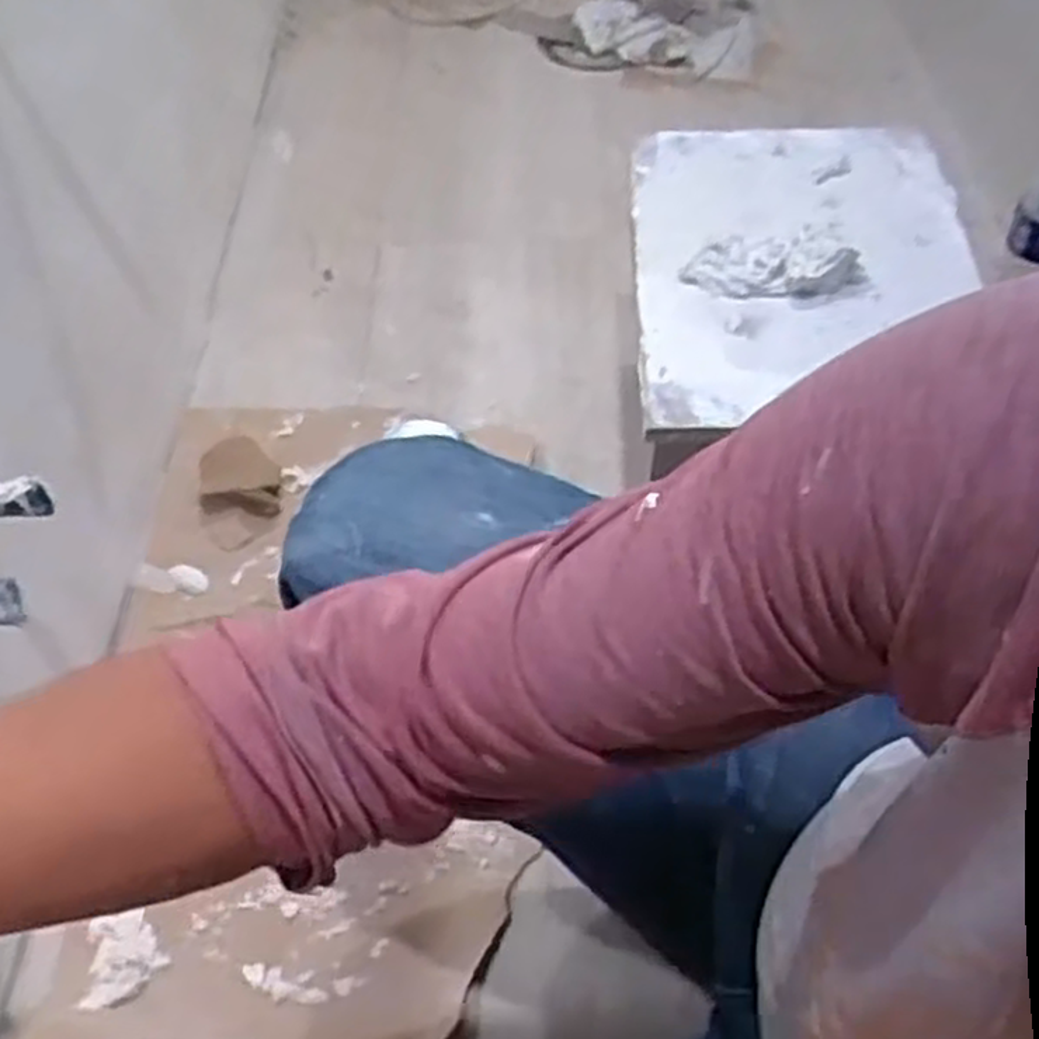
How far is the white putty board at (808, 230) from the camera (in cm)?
89.7
